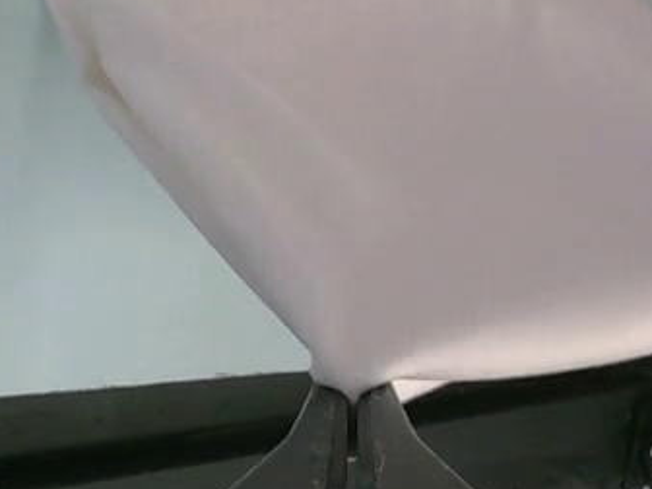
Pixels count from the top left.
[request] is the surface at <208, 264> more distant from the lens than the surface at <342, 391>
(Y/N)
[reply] Y
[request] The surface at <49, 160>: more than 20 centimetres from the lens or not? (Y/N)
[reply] Y
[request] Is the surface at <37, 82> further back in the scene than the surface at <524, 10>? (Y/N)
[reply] N
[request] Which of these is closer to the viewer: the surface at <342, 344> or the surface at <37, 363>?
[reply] the surface at <342, 344>
